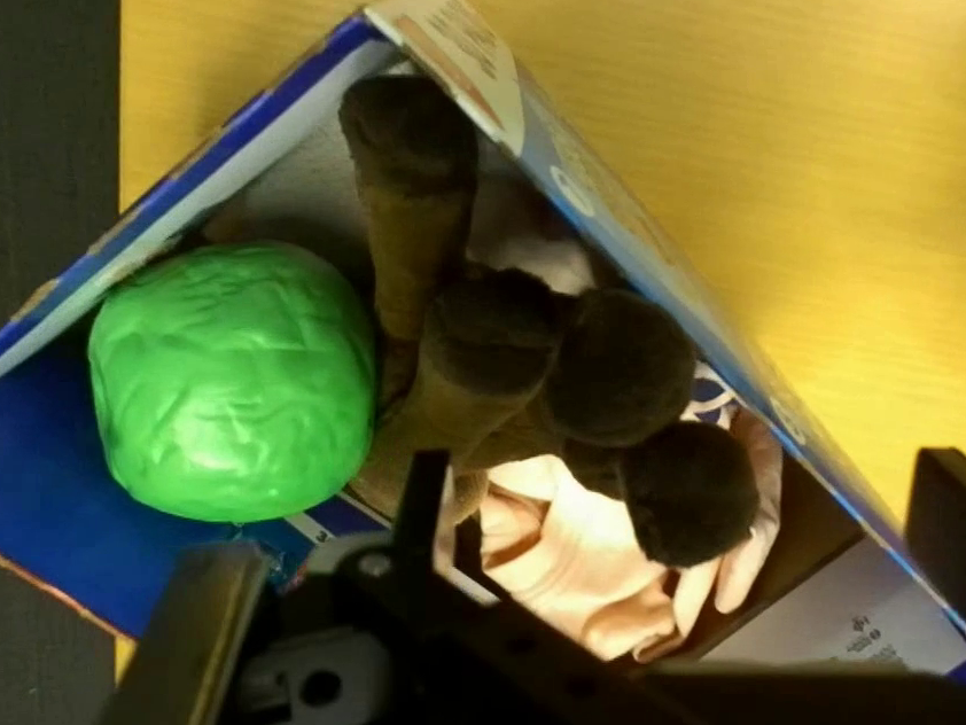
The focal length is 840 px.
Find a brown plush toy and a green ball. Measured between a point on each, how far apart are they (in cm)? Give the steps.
Brown plush toy: pixel (532, 372), depth ≈ 18.4 cm
Green ball: pixel (232, 332), depth ≈ 20.2 cm
Offset across the image ≈ 7.3 cm
Depth offset = 20.2 − 18.4 = 1.8 cm
Straight-line distance = √(offset across the image² + depth offset²) = √(7.3² + 1.8²) = 7.5 cm
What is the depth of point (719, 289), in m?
0.418
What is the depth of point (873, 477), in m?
0.468
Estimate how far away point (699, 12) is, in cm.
36.5
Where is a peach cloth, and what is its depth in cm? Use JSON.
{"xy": [568, 564], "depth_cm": 32.0}
